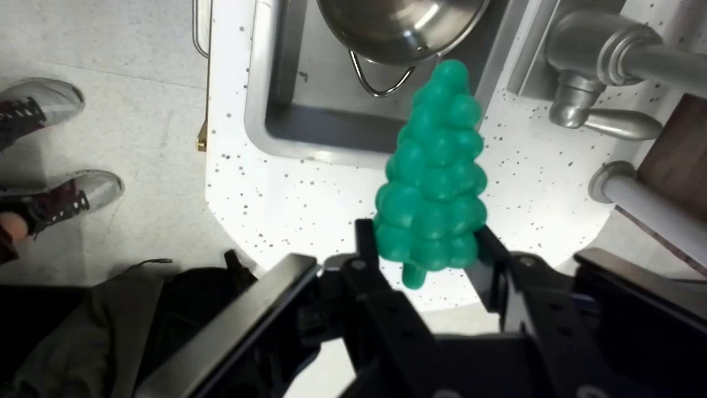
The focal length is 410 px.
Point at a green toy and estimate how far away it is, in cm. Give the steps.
Location: (431, 216)
Opposite edges: (386, 173), (485, 174)
Apparent span = sqrt((485 - 386)^2 + (174 - 173)^2) = 99 px
True span ≈ 3.7 cm
Depth = focal length * true span / apparent span = 410 * 3.7 / 99 = 15.3 cm
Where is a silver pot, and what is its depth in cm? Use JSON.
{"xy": [399, 32], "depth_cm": 31.6}
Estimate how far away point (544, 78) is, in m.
0.303
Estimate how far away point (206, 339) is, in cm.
9.1
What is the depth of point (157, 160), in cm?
89.7
